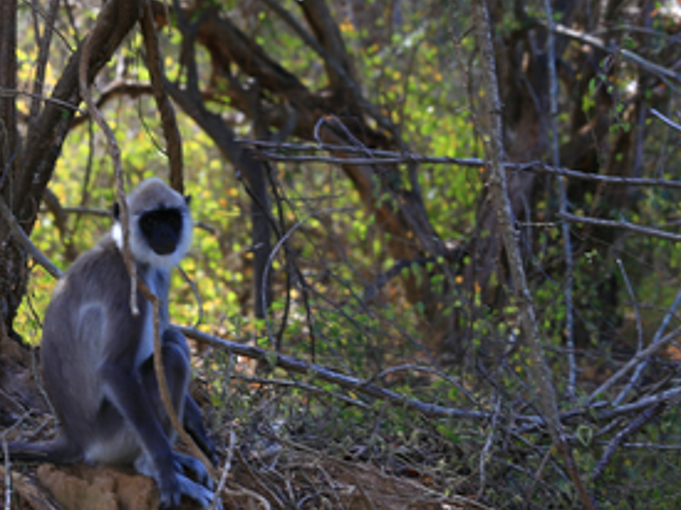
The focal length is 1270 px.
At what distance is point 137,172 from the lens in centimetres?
978

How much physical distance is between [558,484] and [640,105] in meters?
3.70

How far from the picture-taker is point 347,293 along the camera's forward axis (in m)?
6.71

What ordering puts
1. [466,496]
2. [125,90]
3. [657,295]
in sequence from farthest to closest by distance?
[657,295]
[125,90]
[466,496]

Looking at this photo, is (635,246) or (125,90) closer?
(125,90)

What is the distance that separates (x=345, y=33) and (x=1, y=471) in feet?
25.8

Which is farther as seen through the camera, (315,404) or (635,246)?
(635,246)

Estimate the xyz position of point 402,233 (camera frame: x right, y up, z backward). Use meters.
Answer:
(0.44, 0.16, -9.40)

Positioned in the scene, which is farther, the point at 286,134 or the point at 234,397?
the point at 286,134

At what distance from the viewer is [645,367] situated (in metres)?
5.83

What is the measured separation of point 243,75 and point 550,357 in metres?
3.57

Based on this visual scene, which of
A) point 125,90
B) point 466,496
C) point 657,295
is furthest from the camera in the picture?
point 657,295

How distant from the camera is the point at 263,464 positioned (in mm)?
4806

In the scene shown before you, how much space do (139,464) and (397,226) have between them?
5173 mm

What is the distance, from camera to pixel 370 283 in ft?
28.5

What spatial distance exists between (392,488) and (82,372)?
1.29 meters

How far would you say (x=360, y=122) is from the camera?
9.09 m

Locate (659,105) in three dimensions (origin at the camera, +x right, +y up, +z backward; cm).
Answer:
(211, 100, -884)

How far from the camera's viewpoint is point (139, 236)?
460 cm

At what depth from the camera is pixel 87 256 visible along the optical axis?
16.2ft

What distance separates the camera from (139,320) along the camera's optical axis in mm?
4641

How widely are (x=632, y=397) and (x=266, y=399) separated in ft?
5.37

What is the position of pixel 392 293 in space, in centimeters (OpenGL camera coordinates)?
(39, -30, -998)
